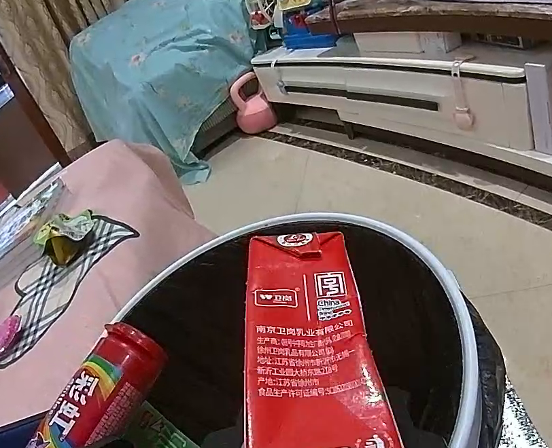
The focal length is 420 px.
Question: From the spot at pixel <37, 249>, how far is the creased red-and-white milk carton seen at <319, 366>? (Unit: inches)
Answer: roughly 18 inches

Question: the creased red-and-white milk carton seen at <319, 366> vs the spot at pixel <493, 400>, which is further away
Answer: I'd go with the spot at pixel <493, 400>.

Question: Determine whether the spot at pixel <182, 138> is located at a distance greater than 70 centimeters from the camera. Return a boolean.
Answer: True

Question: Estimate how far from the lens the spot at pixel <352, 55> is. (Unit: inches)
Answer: About 46 inches.

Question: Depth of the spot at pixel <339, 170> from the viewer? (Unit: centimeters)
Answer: It's roughly 129 centimeters from the lens.

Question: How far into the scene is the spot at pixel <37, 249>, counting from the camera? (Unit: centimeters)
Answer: It's 45 centimeters away.

